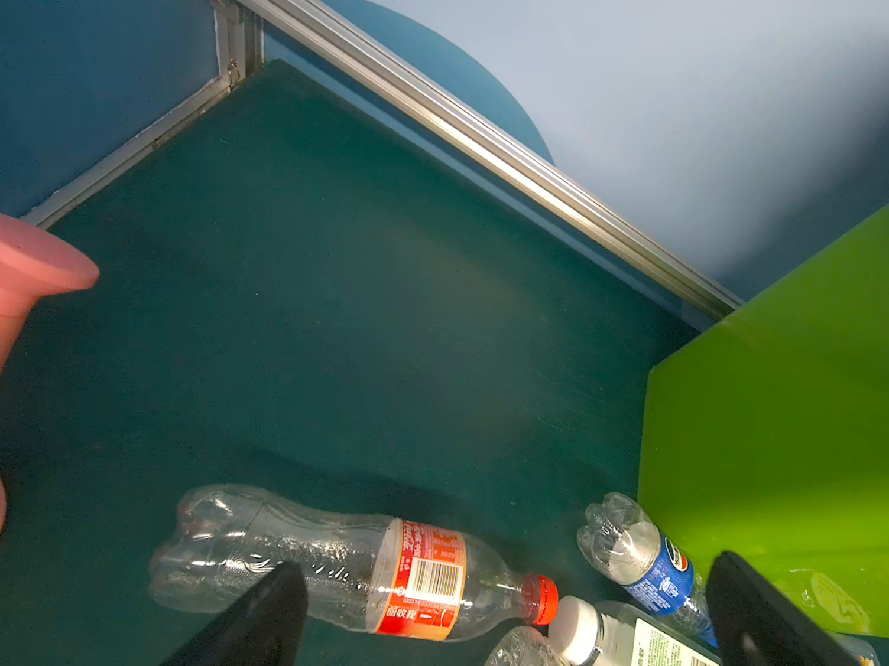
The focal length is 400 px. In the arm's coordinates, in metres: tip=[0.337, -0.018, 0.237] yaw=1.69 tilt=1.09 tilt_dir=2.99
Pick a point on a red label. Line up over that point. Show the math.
Red label: at (430, 573)
Where the gripper would land: (361, 594)
Gap right in the image ≈ 0.035 m
Gap up in the image ≈ 0.010 m
Image right, in the arm's axes = (cos(yaw), sin(yaw)) = (cos(1.69), sin(1.69)) = (-0.119, 0.993)
Image up, in the arm's axes = (-sin(yaw), cos(yaw)) = (-0.993, -0.119)
Move = gap right · image right + gap up · image up = 0.035 · (-0.119, 0.993) + 0.010 · (-0.993, -0.119) = (-0.014, 0.034) m
Goal = tip + move = (0.337, -0.018) + (-0.014, 0.034) = (0.323, 0.016) m
Distance to move = √((-0.014)² + 0.034²) = 0.037 m
Lined up before the move (within 0.02 m)? 0.037 ≥ 0.02, so no
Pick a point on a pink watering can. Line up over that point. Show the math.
Pink watering can: at (32, 265)
Where the gripper would land: (361, 594)
Gap right in the image ≈ -0.162 m
Gap up in the image ≈ 0.107 m
Image right, in the arm's axes = (cos(yaw), sin(yaw)) = (cos(1.69), sin(1.69)) = (-0.119, 0.993)
Image up, in the arm's axes = (-sin(yaw), cos(yaw)) = (-0.993, -0.119)
Move = gap right · image right + gap up · image up = -0.162 · (-0.119, 0.993) + 0.107 · (-0.993, -0.119) = (-0.087, -0.174) m
Goal = tip + move = (0.337, -0.018) + (-0.087, -0.174) = (0.250, -0.192) m
Distance to move = √((-0.087)² + (-0.174)²) = 0.195 m
Lined up before the move (within 0.02 m)? 0.195 ≥ 0.02, so no
